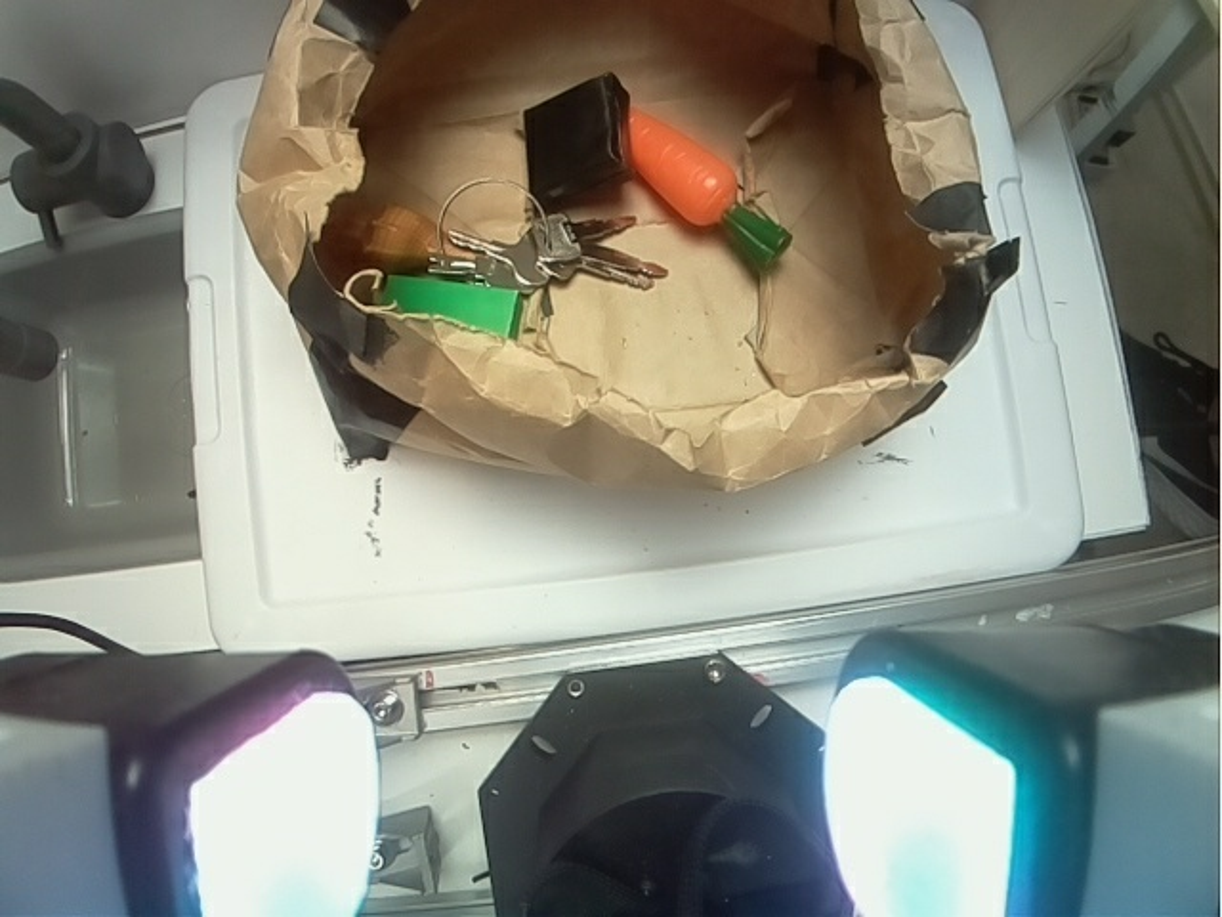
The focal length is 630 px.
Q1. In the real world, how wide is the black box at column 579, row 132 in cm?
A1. Around 4.9cm

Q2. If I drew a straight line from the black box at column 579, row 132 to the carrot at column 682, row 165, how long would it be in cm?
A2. Around 4.8cm

